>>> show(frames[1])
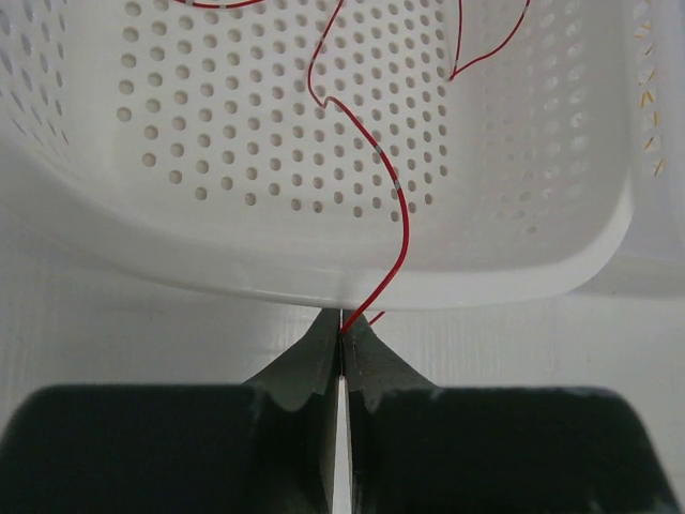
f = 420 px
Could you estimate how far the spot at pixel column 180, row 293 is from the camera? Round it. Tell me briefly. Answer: About 7in.
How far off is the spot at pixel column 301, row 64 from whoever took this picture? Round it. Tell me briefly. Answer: It's roughly 8in from the lens.
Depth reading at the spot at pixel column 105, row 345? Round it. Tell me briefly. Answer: 6in or so.
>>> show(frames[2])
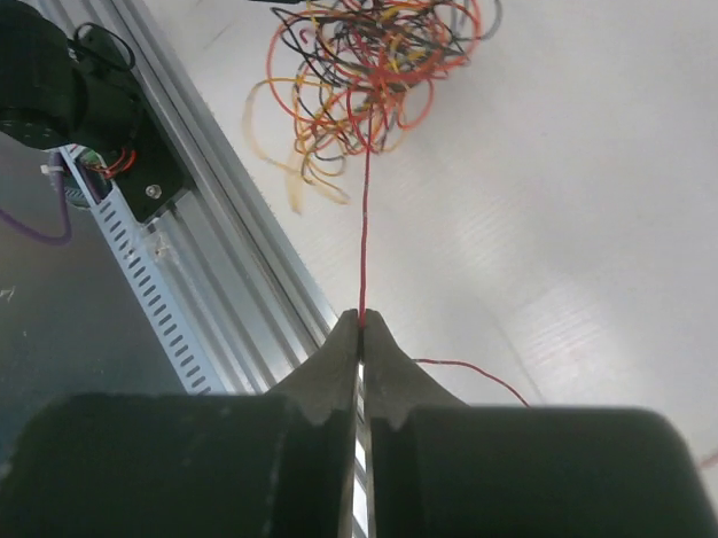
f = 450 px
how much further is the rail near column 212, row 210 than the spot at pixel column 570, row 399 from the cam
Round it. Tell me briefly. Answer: It's 4in farther away.
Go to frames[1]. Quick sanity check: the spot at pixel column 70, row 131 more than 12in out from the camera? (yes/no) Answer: No
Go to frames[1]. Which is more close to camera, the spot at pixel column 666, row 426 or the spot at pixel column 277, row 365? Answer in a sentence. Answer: It looks like the spot at pixel column 277, row 365 is nearer.
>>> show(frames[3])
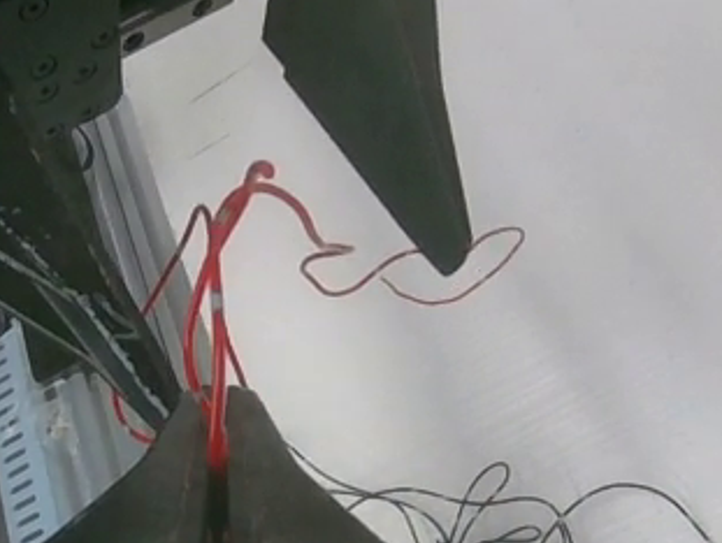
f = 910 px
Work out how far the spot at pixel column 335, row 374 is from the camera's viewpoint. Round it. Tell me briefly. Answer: Approximately 19in.
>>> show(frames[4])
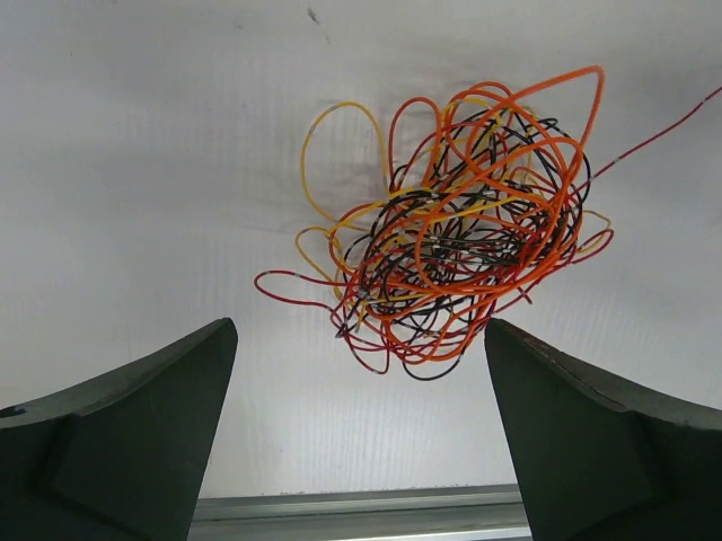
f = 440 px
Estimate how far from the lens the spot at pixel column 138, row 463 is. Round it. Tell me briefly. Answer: Estimated at 3in.
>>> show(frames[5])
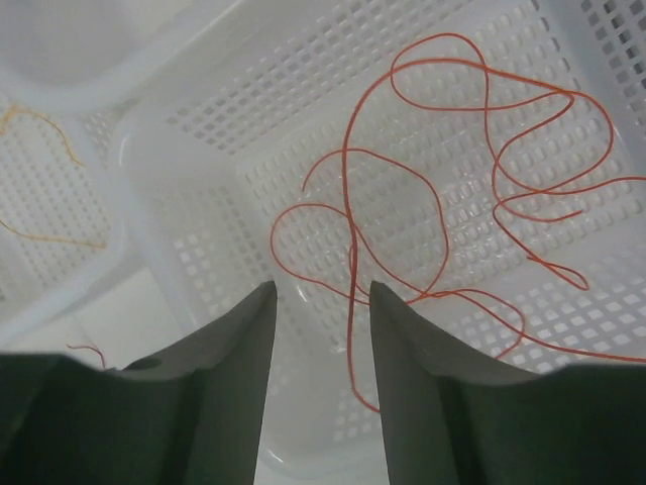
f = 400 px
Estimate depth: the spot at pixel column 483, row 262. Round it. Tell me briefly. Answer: 12in, roughly.
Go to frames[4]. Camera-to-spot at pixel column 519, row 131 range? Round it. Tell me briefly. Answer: Depth: 9in.
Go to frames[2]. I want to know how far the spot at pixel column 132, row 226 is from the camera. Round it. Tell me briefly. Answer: That's 17in.
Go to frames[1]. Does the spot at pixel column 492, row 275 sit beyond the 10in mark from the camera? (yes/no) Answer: No
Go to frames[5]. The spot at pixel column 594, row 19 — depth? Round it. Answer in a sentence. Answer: The camera is 11in from the spot at pixel column 594, row 19.
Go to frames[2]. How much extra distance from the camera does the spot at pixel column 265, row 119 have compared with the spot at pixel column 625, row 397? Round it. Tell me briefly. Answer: Around 4in, I think.
